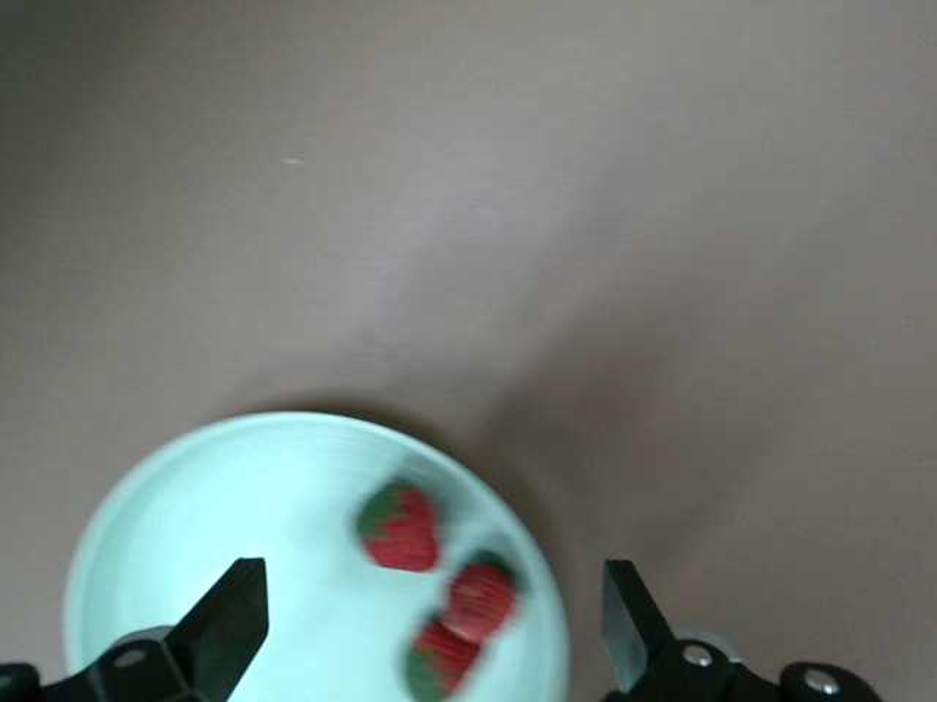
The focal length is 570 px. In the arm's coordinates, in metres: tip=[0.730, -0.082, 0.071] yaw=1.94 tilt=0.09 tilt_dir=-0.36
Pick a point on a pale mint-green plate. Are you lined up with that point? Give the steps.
Pale mint-green plate: pixel (192, 499)
Going straight down, the gripper lands at: (456, 490)
Offset right in the picture ≈ -0.110 m
Offset up in the picture ≈ -0.006 m
Picture right, in the arm's axes = (cos(yaw), sin(yaw)) = (cos(1.94), sin(1.94)) = (-0.361, 0.933)
Picture up, in the arm's axes = (-sin(yaw), cos(yaw)) = (-0.933, -0.361)
Move = offset right * picture right + offset up * picture up = -0.110 * (-0.361, 0.933) + (-0.006) * (-0.933, -0.361) = (0.045, -0.100) m
Goal = tip + move = (0.730, -0.082) + (0.045, -0.100) = (0.775, -0.182) m
Distance to move = sqrt(0.045^2 + (-0.100)^2) = 0.110 m
Lined up (within 0.02 m)? 0.110 >= 0.02, so no
